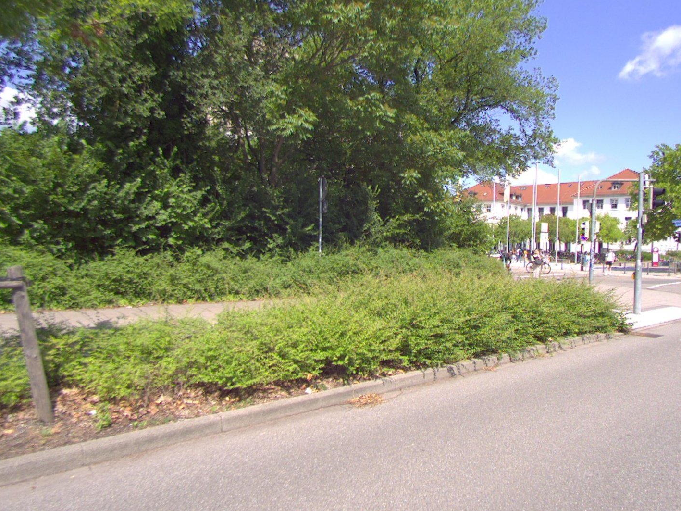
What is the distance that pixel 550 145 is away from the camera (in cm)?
2825

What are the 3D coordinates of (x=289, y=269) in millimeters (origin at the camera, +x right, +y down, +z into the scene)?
(-1296, 337, 12256)

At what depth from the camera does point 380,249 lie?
48.2 feet

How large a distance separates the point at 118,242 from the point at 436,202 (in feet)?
31.4

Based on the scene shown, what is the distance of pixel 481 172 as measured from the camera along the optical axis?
889 inches

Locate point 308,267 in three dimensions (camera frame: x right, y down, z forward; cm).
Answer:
(-82, 31, 1253)

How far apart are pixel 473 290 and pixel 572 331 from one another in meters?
2.24

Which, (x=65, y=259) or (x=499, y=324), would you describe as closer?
(x=499, y=324)

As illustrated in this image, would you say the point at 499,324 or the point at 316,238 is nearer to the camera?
the point at 499,324

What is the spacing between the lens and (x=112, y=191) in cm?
1095

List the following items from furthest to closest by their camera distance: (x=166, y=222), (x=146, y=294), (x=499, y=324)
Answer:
1. (x=166, y=222)
2. (x=146, y=294)
3. (x=499, y=324)

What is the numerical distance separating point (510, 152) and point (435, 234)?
10896 millimetres

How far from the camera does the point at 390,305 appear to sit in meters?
5.93

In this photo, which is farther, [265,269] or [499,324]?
[265,269]

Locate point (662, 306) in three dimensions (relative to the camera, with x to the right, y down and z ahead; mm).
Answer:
(9075, 1398, 12991)

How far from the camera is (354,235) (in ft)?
49.5

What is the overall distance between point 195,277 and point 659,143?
41646 millimetres

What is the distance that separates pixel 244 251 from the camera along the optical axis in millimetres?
13164

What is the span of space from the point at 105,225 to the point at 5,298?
269 cm

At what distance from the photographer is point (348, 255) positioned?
13.9m

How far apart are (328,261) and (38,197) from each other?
6.51m

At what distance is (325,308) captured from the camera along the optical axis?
5735 mm

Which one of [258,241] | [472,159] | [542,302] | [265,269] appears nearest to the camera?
[542,302]
